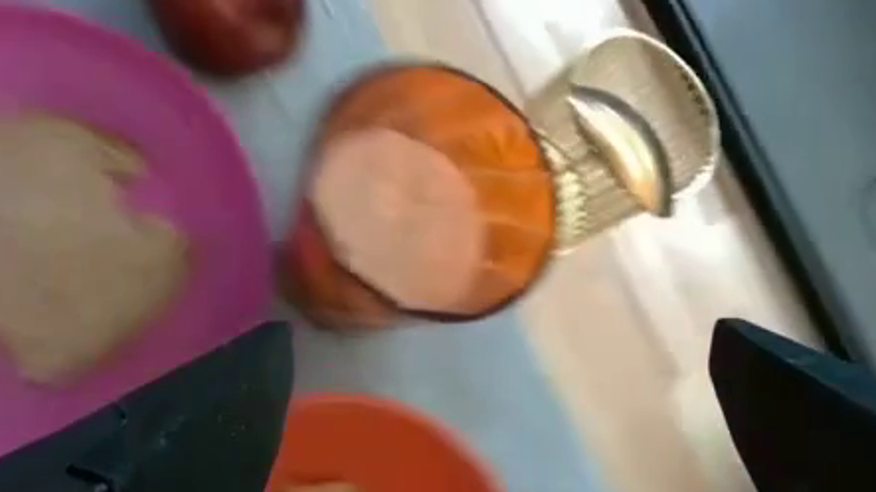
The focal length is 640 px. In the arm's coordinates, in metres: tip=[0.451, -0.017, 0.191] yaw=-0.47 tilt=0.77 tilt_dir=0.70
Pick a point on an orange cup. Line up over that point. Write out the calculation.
Orange cup: at (414, 216)
Where the gripper would land: (358, 416)
Offset right in the picture ≈ 0.016 m
Offset up in the picture ≈ 0.073 m
Picture right, in the arm's axes = (cos(yaw), sin(yaw)) = (cos(-0.47), sin(-0.47)) = (0.892, -0.453)
Picture up, in the arm's axes = (-sin(yaw), cos(yaw)) = (0.453, 0.892)
Move = offset right × picture right + offset up × picture up = 0.016 × (0.892, -0.453) + 0.073 × (0.453, 0.892) = (0.047, 0.058) m
Target = tip + move = (0.451, -0.017) + (0.047, 0.058) = (0.498, 0.041) m
Length of the move = √(0.047² + 0.058²) = 0.075 m
Lined up before moving (within 0.02 m)? 0.075 ≥ 0.02, so no
